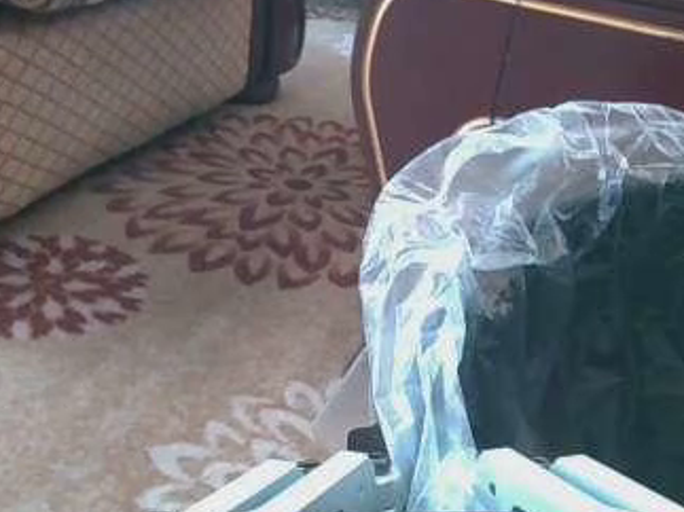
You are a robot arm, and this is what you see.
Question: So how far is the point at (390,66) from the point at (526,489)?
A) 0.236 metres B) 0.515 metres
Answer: B

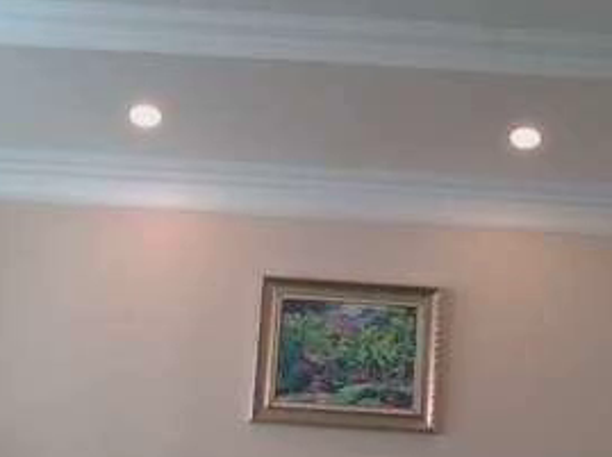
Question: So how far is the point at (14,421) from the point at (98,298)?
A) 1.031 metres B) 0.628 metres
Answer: B

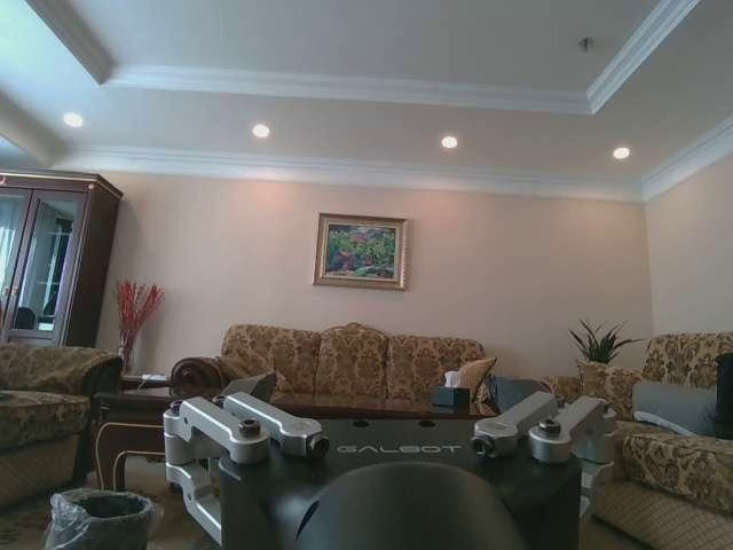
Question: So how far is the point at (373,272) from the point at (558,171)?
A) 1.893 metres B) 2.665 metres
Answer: A

